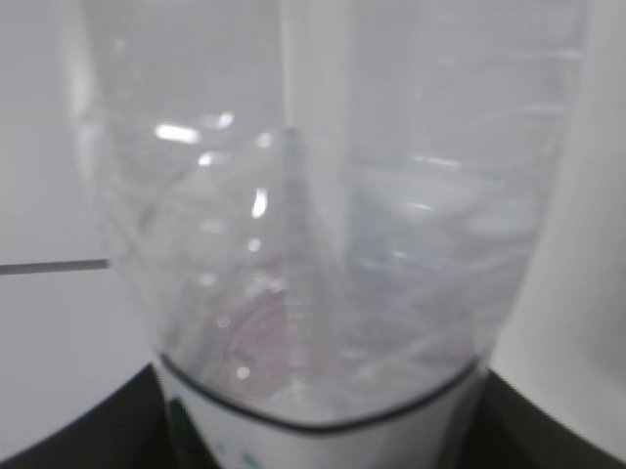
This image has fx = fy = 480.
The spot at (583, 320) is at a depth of 0.25 meters.
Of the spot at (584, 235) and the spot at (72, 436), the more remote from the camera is the spot at (584, 235).
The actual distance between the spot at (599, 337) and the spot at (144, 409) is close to 0.23 meters.
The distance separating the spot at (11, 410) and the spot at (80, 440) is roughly 0.38 meters.
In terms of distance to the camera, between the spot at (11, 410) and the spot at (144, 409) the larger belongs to the spot at (11, 410).
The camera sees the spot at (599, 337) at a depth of 0.24 meters.
